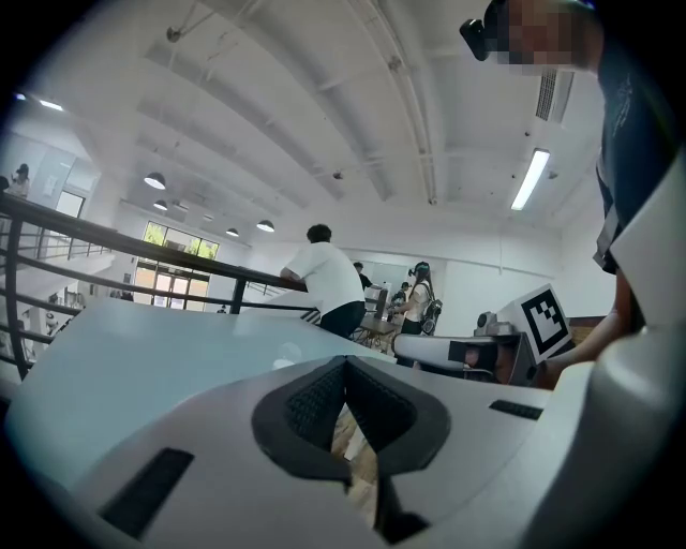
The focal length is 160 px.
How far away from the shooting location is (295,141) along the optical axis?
290.6 centimetres

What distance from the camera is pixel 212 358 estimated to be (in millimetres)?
380

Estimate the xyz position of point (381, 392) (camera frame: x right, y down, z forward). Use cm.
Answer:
(1.8, 5.7, 6.7)

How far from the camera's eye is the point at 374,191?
3986mm

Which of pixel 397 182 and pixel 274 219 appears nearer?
pixel 397 182

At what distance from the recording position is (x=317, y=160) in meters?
3.406

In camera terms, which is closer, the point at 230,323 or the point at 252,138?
the point at 230,323

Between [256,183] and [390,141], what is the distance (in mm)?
4021

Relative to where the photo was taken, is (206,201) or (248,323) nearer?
(248,323)

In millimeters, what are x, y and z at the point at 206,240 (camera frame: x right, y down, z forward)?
(-5597, -1386, 5402)

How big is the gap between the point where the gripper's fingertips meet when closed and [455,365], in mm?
104

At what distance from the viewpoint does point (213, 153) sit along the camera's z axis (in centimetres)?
299.0

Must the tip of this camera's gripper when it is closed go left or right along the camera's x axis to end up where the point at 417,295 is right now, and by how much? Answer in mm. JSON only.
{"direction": "right", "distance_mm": 854}

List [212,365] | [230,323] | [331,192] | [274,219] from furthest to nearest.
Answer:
1. [274,219]
2. [331,192]
3. [230,323]
4. [212,365]

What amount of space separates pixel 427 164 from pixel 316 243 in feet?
8.649

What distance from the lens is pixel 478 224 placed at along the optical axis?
2797 millimetres

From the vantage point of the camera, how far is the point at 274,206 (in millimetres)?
5452

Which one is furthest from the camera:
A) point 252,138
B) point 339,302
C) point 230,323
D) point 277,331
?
point 252,138

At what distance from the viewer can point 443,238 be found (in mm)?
3144

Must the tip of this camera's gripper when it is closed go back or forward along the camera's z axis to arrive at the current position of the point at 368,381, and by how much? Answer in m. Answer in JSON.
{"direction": "back", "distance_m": 0.033}

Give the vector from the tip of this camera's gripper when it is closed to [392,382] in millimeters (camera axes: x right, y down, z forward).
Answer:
(16, -1, -42)

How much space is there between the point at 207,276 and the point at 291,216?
14.213 ft

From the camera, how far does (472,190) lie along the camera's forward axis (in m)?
2.606

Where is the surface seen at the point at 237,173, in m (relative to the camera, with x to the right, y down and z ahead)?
(-3.108, -2.988, 3.805)

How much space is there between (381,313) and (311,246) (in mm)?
2878

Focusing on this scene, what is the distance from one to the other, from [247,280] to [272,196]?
5001 millimetres

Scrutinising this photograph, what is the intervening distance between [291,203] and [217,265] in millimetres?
5043
